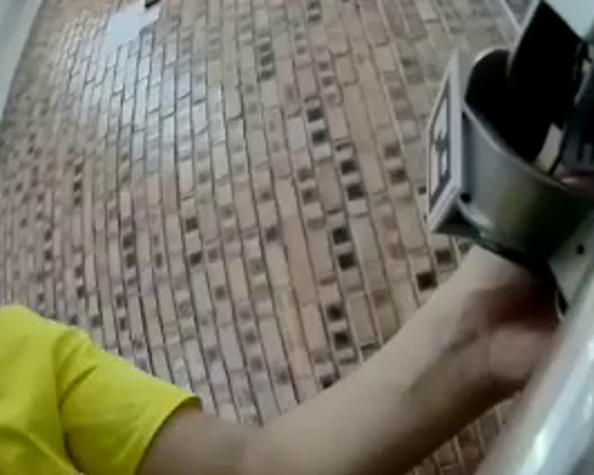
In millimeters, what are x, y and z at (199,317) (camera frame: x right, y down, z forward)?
(-261, 201, 907)

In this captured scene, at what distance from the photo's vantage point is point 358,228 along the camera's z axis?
0.83 meters

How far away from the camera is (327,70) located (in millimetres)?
1003

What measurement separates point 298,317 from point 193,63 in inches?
36.80

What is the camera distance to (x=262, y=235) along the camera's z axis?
91.0 centimetres

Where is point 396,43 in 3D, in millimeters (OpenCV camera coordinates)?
(255, -592, 967)

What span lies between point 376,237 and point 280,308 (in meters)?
0.29

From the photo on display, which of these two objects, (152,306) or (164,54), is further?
(164,54)

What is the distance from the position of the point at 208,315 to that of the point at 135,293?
0.867 ft

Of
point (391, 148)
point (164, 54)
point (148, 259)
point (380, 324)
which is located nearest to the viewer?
point (380, 324)

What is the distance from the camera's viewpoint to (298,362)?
789 mm

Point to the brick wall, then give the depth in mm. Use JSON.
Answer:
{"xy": [257, 99], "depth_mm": 1044}

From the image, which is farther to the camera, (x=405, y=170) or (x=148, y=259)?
(x=148, y=259)

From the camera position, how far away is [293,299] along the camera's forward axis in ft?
2.74

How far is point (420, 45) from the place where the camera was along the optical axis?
0.94m

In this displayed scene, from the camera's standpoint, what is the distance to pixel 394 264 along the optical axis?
77.8 centimetres

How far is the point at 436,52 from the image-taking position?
3.018ft

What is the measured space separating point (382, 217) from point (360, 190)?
9.2cm
